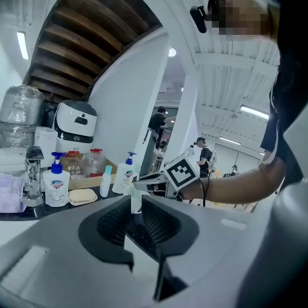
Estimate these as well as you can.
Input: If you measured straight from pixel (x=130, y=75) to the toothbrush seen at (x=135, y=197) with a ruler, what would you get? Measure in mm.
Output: 1391 mm
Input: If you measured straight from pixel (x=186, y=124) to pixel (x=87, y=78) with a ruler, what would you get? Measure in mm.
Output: 2000 mm
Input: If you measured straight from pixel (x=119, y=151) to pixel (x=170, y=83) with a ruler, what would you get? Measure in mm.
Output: 5258 mm
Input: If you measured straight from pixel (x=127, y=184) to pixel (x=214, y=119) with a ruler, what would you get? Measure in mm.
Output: 4244 mm
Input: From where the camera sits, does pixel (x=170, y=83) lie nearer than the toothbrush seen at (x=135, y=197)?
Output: No
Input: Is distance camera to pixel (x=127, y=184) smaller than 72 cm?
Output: Yes
